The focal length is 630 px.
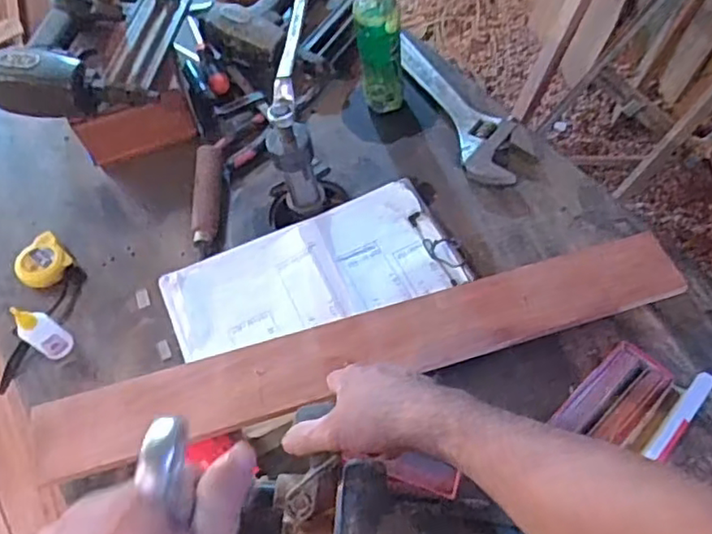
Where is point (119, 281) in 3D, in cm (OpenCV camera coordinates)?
(-28.0, 1.7, 76.5)

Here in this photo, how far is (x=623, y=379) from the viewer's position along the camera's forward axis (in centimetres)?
61.8

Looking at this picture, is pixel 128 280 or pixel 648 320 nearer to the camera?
pixel 648 320

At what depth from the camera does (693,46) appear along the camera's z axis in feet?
4.513

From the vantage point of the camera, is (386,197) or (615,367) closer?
(615,367)

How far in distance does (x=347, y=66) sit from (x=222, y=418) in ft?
1.675

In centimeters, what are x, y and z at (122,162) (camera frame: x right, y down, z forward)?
(-31.3, -14.0, 86.3)

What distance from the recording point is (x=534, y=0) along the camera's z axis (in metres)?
1.731

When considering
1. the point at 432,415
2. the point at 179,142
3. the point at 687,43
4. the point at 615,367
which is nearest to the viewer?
the point at 432,415

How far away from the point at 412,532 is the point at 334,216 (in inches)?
15.52

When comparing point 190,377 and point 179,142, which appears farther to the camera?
point 179,142

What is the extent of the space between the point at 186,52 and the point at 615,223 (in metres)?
0.646

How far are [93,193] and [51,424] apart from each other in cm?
33.0

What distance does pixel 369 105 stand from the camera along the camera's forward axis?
2.774 feet

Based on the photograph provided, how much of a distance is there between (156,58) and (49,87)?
129 millimetres

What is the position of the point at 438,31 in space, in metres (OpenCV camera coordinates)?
(0.261, -0.742, 1.968)

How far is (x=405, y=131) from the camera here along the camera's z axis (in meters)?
0.820

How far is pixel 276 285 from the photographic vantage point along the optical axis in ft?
2.344

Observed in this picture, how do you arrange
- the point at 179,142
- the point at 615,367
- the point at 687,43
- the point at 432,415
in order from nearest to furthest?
the point at 432,415 < the point at 615,367 < the point at 179,142 < the point at 687,43

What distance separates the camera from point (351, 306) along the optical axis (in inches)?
27.49

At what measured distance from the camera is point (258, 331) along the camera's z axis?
699 mm

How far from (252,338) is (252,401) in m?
0.083

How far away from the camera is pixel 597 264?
2.210 ft
